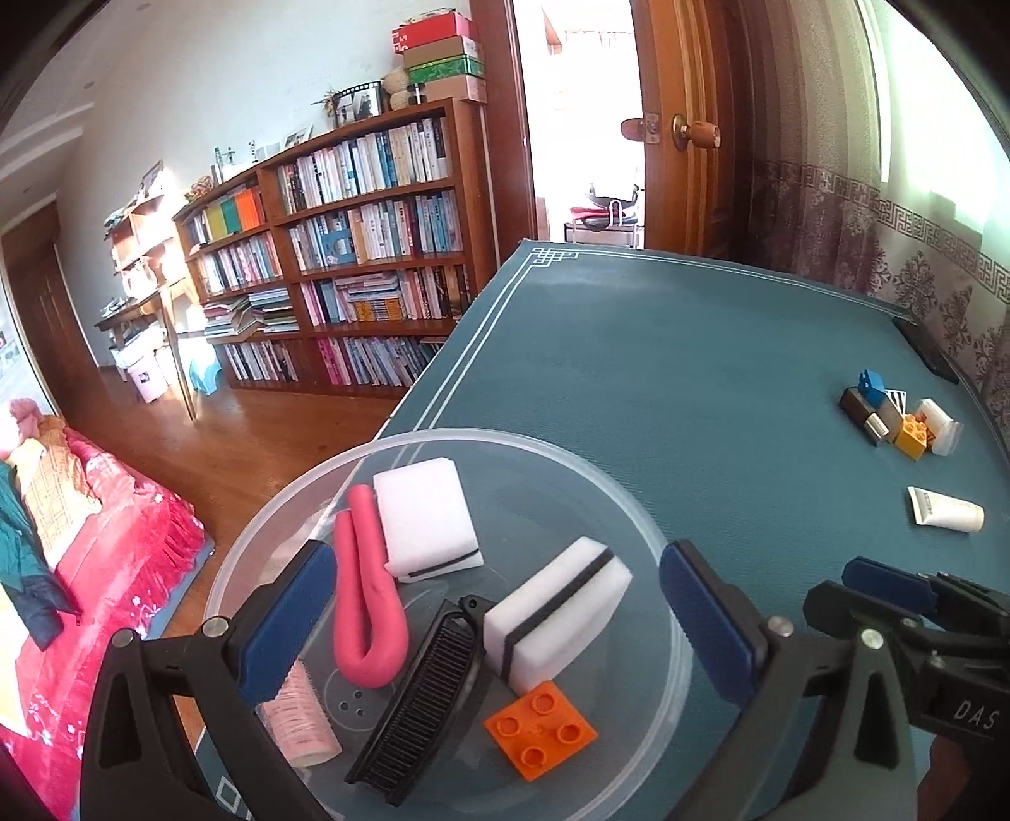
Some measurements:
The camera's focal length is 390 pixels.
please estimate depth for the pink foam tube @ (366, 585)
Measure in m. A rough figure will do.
0.16

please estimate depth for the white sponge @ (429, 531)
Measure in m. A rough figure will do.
0.18

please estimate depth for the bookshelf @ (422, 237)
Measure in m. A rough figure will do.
1.15

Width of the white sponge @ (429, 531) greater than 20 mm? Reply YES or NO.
YES

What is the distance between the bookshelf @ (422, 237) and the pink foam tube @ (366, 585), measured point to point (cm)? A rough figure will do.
123

